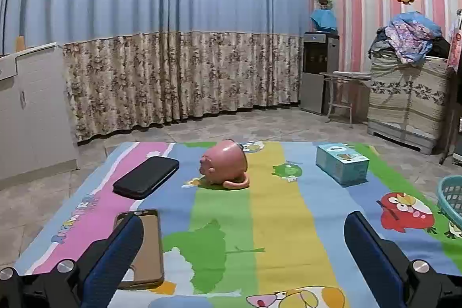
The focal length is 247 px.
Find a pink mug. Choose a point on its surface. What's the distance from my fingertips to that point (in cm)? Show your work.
Where the fingertips would meet: at (241, 210), depth: about 13.1 cm
Pink mug: at (224, 164), depth: about 45.2 cm
Ahead = object depth - fingertip depth = 45.2 - 13.1 = 32.1 cm
Right of the fingertips: about -3.3 cm
Down from the fingertips: about -0.1 cm
Straight-line distance = sqrt(ahead^2 + right^2 + down^2) = sqrt(32.1^2 + (-3.3)^2 + (-0.1)^2) = 32.3 cm
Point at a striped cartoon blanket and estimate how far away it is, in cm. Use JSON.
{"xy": [282, 212], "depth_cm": 38.7}
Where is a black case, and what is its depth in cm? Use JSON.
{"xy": [146, 176], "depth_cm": 46.7}
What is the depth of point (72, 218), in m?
0.335
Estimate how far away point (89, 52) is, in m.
1.808
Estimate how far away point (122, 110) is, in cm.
218.1
